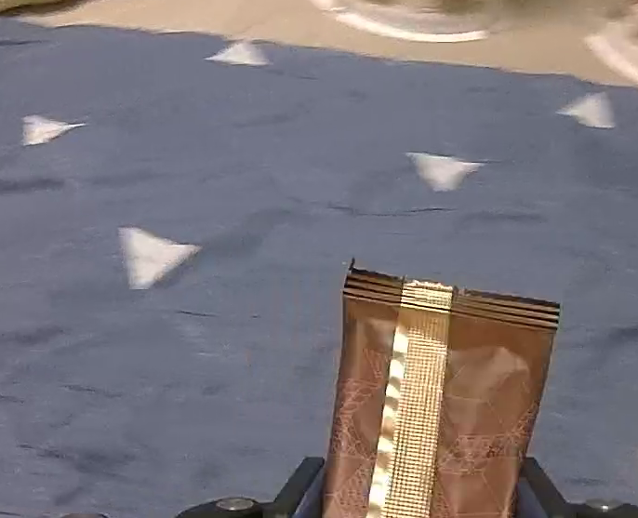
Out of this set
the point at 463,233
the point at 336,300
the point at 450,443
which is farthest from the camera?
the point at 463,233

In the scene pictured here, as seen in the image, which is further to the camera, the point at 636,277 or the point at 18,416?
the point at 636,277

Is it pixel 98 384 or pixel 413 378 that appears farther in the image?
pixel 98 384

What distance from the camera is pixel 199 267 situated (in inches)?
15.32

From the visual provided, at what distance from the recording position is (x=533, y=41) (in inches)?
24.84

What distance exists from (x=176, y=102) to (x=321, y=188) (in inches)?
5.13

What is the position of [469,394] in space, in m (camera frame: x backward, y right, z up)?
(-0.120, 0.026, -0.024)

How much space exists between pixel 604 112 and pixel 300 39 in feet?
0.872

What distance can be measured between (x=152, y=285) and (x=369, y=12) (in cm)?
37.4

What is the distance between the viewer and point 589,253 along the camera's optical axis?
40.7cm

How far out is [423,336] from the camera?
124 mm

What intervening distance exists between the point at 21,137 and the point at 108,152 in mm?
67

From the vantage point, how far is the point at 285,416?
33.3 cm

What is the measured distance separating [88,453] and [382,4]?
1.580 ft

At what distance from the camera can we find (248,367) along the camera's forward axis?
1.147 feet

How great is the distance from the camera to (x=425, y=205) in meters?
0.431

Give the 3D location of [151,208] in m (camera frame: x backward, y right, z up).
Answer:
(-0.413, -0.102, 0.031)

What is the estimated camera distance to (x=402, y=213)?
0.426m

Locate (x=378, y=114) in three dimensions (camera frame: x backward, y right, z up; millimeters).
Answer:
(-488, 40, 102)

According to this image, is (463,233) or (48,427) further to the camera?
(463,233)

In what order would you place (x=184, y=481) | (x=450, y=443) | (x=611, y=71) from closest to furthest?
(x=450, y=443) < (x=184, y=481) < (x=611, y=71)

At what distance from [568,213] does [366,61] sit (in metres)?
0.203

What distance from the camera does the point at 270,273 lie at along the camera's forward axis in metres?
0.390
